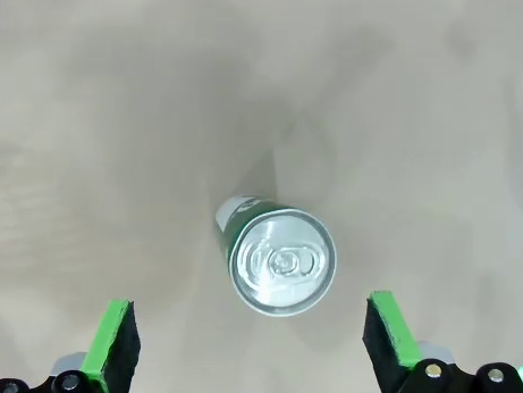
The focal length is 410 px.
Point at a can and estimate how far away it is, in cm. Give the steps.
Pixel: (280, 253)
Edges: (227, 265), (330, 239)
Span in the image = √((330 - 227)² + (265 - 239)²) = 106 px
True span ≈ 5.1 cm
Depth = focal length · true span / span in the image = 410 · 5.1 / 106 = 19.7 cm
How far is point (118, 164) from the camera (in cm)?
30.8
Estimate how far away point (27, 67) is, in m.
0.30
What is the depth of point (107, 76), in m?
0.31
